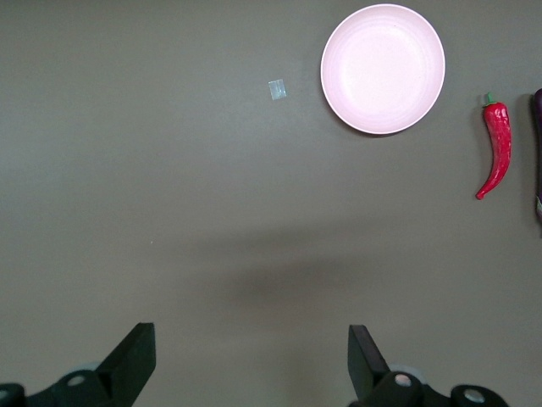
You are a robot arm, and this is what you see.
I want to know how far the point at (125, 187) is from the point at (215, 32). I need it in cm.
30.4

Compute the depth of the point at (279, 298) in camera coordinates. I need it in cm.
60.1

How far off is the point at (273, 272) from the point at (201, 357) in cm?
21.8

Which is farther away in this picture, the point at (215, 32) or the point at (129, 326)?
point at (129, 326)

From this vantage point, how far off is the point at (273, 272) in cm?
59.4

Could you estimate how far the point at (125, 187) is from the camera in cm?
57.6

